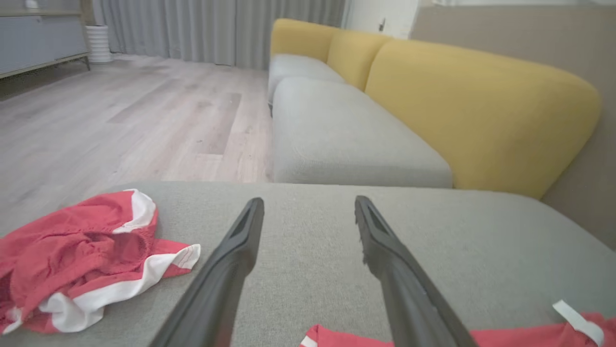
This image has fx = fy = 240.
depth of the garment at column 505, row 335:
26.0 centimeters
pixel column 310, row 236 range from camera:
35.6 centimeters
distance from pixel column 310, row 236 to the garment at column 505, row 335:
26.5 centimeters
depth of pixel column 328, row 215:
40.7 centimeters
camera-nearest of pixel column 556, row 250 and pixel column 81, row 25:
pixel column 556, row 250
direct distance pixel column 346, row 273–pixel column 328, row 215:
11.8 centimeters
